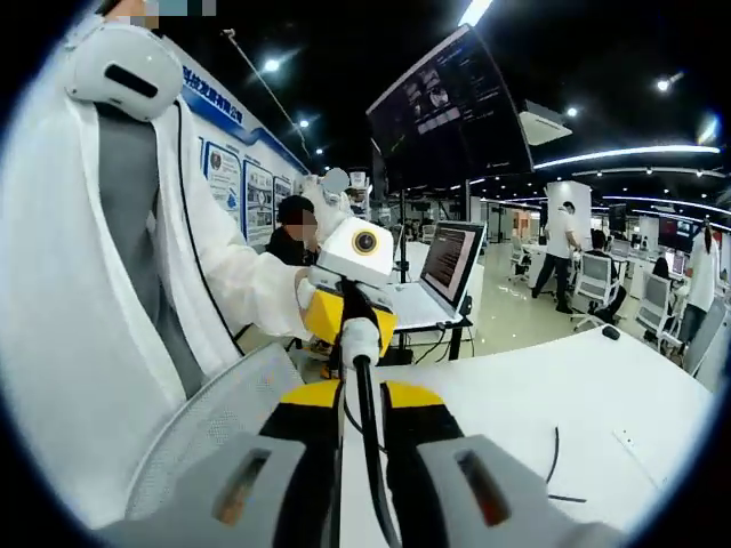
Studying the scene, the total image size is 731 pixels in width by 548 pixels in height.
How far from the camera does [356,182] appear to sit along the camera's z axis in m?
4.409

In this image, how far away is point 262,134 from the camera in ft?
7.978

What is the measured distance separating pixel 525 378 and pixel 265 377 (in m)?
0.618

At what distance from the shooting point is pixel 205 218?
0.288 m

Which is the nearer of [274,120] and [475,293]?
[475,293]

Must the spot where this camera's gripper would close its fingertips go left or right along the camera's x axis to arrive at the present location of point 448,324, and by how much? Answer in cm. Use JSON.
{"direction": "right", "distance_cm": 19.9}

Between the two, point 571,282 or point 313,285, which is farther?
point 571,282

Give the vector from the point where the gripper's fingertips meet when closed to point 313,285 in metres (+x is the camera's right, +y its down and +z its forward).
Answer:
(-0.046, -0.053, 0.068)

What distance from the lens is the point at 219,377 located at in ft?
0.731

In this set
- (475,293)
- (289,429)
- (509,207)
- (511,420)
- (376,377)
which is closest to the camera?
(289,429)

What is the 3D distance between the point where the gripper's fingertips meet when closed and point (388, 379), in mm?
489

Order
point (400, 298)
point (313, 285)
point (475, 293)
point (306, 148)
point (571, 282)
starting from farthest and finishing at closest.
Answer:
point (306, 148), point (571, 282), point (475, 293), point (400, 298), point (313, 285)

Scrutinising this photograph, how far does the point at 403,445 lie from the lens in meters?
0.061

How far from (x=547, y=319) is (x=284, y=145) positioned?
4524 millimetres

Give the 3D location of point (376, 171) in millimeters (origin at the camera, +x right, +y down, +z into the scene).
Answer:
(60, -568, 1239)

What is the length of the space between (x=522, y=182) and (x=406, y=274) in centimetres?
519.7

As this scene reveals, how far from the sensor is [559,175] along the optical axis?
13.498ft

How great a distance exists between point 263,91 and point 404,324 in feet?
10.285

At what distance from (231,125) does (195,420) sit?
8.381 feet

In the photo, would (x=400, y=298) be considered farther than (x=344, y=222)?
Yes

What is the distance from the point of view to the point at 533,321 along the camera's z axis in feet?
8.124

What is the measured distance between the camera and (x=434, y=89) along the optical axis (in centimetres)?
45.0

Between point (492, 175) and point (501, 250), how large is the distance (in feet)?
17.155

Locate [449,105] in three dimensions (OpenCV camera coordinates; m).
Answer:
(0.200, -0.404, 0.443)

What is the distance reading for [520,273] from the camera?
401.5 centimetres

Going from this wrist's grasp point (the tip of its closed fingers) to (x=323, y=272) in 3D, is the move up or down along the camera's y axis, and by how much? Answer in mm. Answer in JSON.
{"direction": "up", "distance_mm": 64}

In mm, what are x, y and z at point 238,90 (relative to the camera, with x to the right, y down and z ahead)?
(-1343, -1946, 1703)
